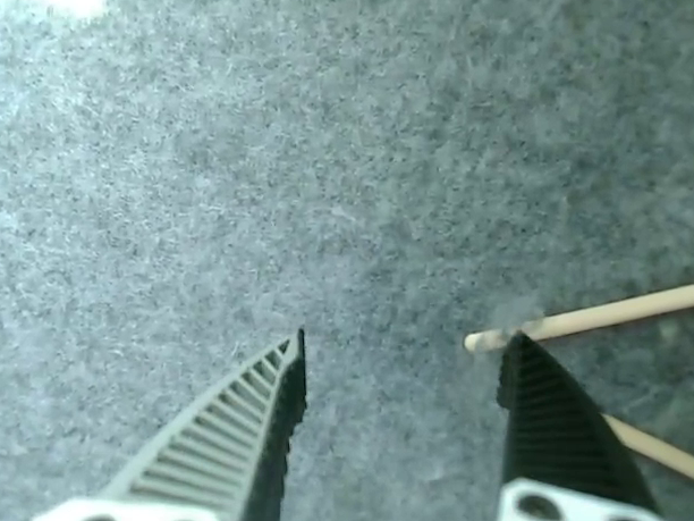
Say which is nearer to the lens: the spot at x=253, y=481 or the grey worktop at x=327, y=125. Answer: The spot at x=253, y=481
Who's closer to the camera, the spot at x=82, y=511 or the spot at x=475, y=329? Answer: The spot at x=82, y=511
Distance of the spot at x=286, y=422 from camera < 10 inches? Answer yes or no. Answer: Yes
Give me the direct distance from the grey worktop at x=327, y=125 to the spot at x=475, y=329. Give it in inches. Answer: 2.9 inches
need distance the spot at x=82, y=511 to the spot at x=612, y=447
Give it in inches. Answer: 3.3 inches
Estimate, in the real 3D scene, the distance from the spot at x=286, y=422 to the spot at x=8, y=471. Give it in inches. Answer: 4.8 inches
Of the spot at x=612, y=447 and the spot at x=8, y=471, which one is farther from the camera? Answer: The spot at x=8, y=471
Estimate how far from the lens the spot at x=441, y=445 is. Give it in inches. Answer: 6.1 inches
